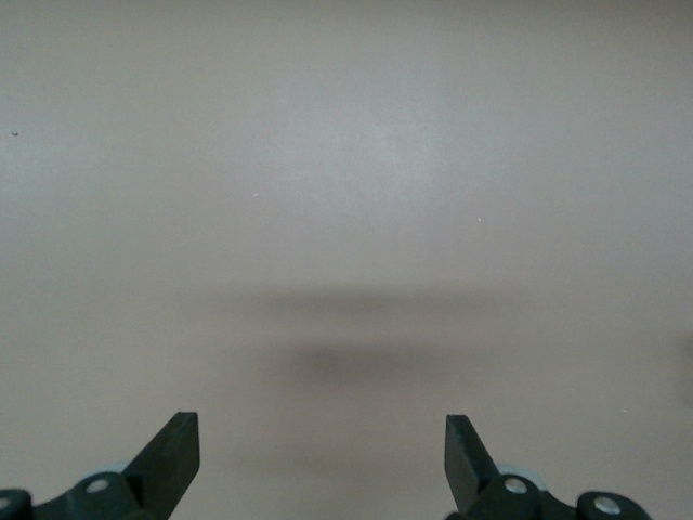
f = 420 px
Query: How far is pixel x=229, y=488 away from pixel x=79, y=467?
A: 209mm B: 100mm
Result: A
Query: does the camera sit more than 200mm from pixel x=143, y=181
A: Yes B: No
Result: A
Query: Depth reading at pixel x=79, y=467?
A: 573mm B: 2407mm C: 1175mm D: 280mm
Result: A
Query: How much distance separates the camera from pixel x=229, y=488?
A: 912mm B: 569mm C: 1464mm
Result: B
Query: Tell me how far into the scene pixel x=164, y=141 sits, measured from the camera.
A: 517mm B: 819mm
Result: A
